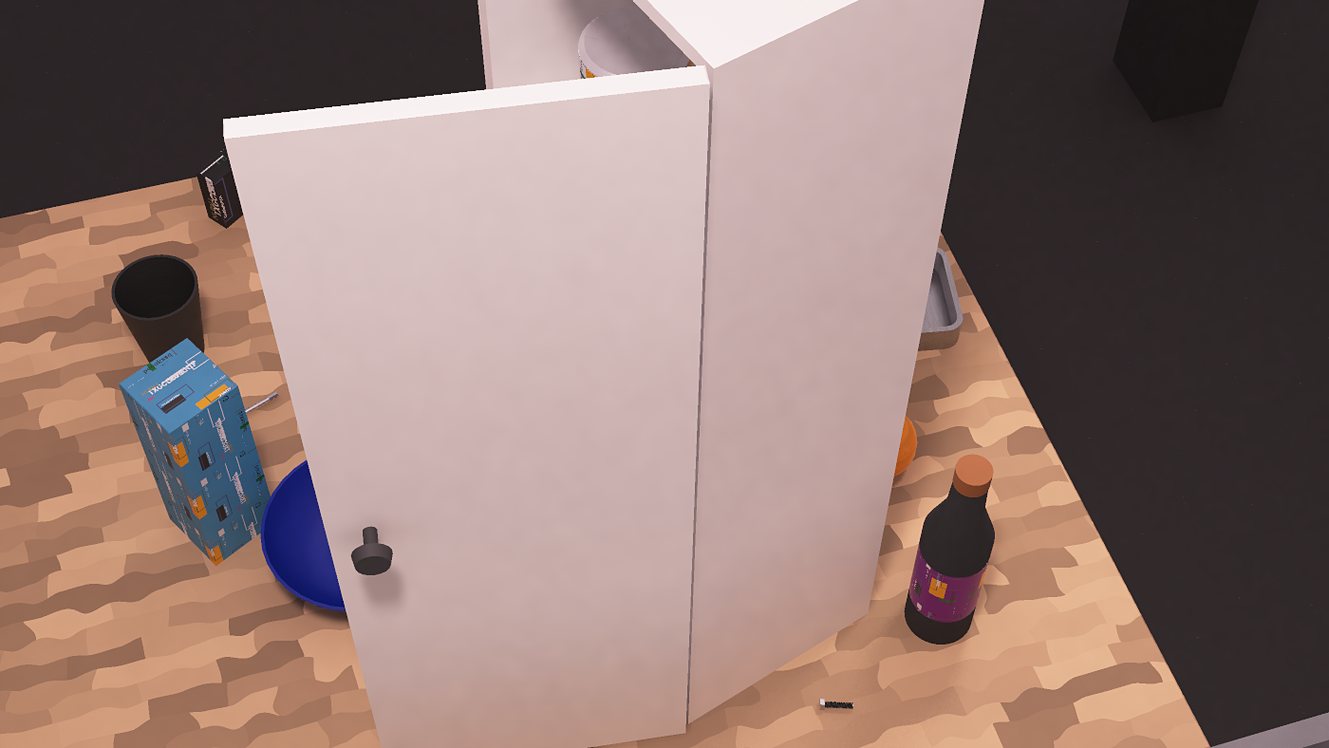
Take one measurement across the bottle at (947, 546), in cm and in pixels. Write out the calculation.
Physical size ≈ 5.8 cm
Edge pixels: (920, 540), (989, 557)
Size in pixels = √((989 − 920)² + (557 − 540)²) = 71 px
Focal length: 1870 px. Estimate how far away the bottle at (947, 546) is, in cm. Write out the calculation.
Distance from the camera = focal length × physical size ÷ size in pixels = 1870 × 5.8 ÷ 71 = 152.8 cm
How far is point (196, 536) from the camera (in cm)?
167.8
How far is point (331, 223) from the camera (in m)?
1.016
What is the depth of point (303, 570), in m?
1.670
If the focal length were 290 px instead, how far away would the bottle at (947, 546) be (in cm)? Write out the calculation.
Distance from the camera = focal length × physical size ÷ size in pixels = 290 × 5.8 ÷ 71 = 23.7 cm
